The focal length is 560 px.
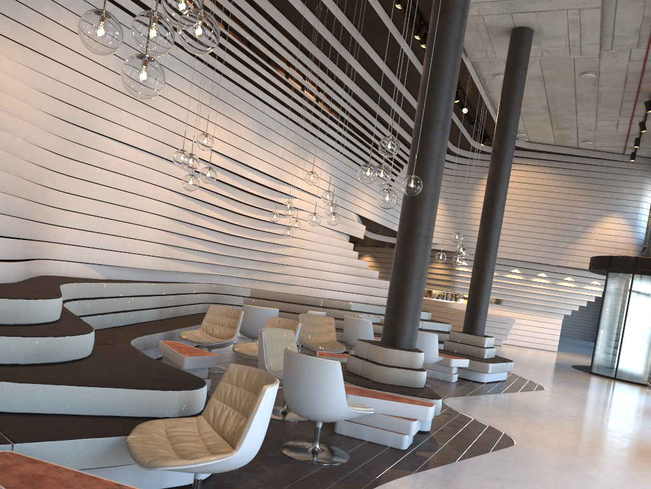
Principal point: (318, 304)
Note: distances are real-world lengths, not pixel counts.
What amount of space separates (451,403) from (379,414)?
2.47m

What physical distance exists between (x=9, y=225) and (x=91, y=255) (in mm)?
1752

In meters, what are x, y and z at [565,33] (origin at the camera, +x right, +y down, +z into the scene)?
(4.19, -4.61, 9.53)

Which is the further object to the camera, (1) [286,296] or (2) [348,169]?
(2) [348,169]

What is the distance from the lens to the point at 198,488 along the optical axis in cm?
289

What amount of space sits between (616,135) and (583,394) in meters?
8.67

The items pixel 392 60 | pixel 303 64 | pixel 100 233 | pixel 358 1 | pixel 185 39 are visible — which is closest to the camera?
pixel 185 39

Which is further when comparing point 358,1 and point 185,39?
point 358,1

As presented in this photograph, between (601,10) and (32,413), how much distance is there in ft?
31.6

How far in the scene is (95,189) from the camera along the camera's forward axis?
20.6 ft

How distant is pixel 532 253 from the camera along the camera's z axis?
672 inches

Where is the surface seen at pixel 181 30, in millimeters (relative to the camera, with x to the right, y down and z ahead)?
(-537, -1073, 2191)

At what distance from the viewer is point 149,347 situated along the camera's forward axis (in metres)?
6.53

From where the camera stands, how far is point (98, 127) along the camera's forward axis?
619 cm

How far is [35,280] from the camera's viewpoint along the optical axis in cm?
501

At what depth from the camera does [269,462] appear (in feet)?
12.8

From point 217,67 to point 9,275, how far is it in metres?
4.73

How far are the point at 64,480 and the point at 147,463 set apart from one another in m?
0.39

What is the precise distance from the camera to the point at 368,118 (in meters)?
12.9

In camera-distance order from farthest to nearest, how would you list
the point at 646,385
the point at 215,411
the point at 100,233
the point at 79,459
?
1. the point at 646,385
2. the point at 100,233
3. the point at 215,411
4. the point at 79,459

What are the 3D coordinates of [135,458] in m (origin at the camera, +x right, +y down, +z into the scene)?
(-0.86, 0.71, 2.63)

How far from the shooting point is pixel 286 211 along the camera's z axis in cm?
888
